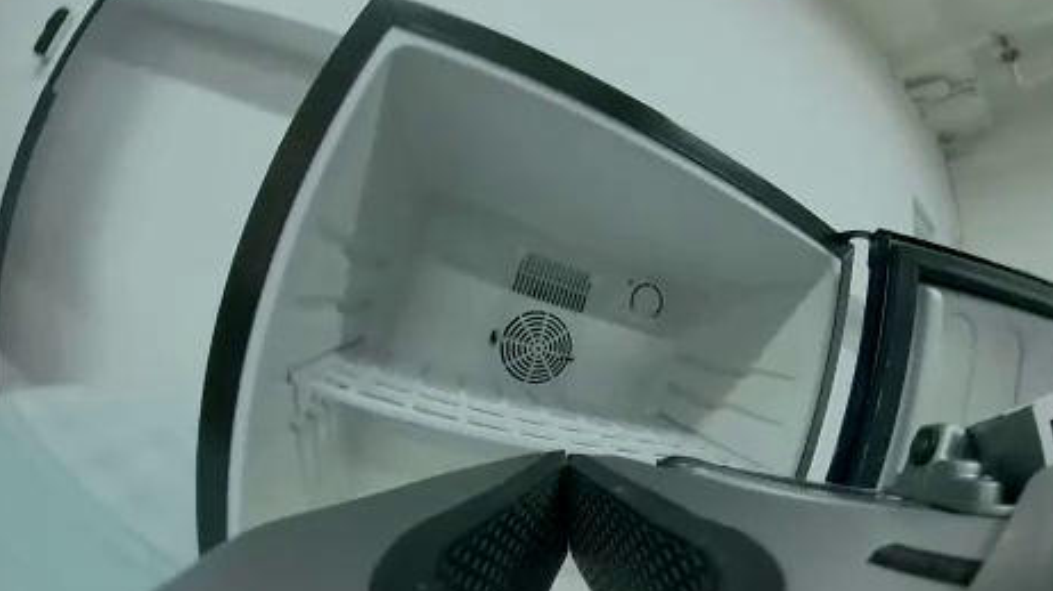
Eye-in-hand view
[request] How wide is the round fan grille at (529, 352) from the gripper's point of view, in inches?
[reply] 3.0 in.
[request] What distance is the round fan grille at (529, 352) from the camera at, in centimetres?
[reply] 36.0 cm.
